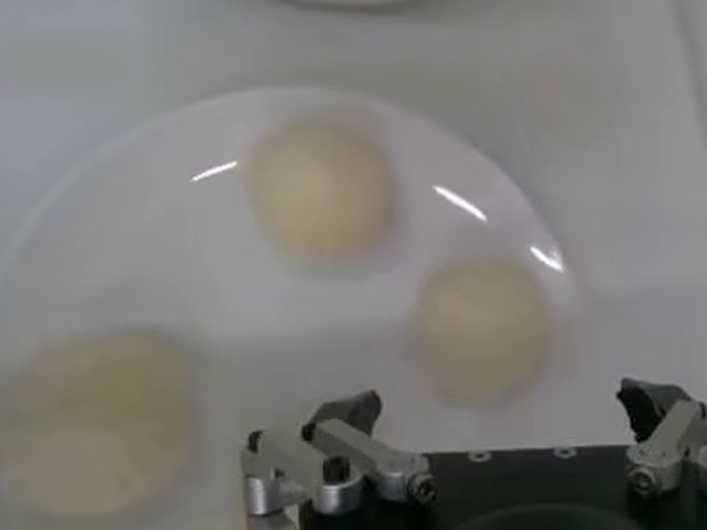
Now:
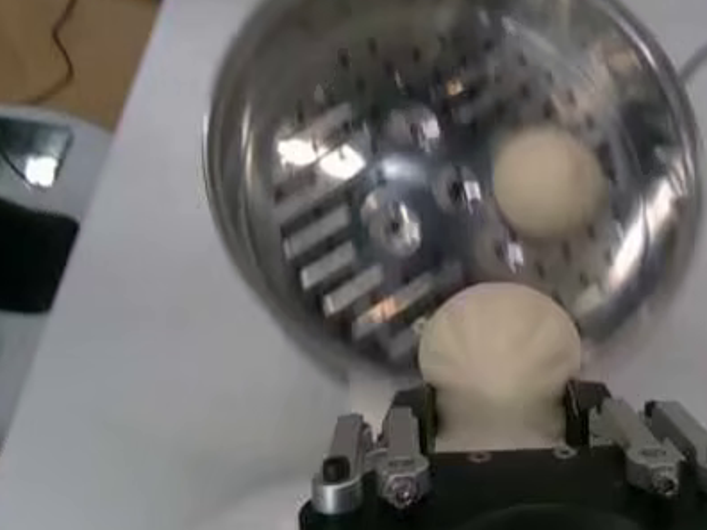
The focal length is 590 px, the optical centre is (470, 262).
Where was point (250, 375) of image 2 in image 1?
out of view
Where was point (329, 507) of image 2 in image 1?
on the gripper
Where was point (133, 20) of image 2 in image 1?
out of view
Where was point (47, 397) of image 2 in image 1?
out of view
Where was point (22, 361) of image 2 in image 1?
out of view
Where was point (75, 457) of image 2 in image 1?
out of view
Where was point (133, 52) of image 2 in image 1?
out of view
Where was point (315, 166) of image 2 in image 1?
out of view
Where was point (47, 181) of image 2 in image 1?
out of view
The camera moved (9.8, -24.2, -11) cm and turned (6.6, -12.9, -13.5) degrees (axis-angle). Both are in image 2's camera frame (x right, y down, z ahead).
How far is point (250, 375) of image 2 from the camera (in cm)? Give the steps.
Match in image 1: out of view, so can't triangulate
Depth ≈ 49.3 cm
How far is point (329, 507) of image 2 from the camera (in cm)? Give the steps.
Match in image 1: it moves with the camera, so can't triangulate
Depth ≈ 14.2 cm
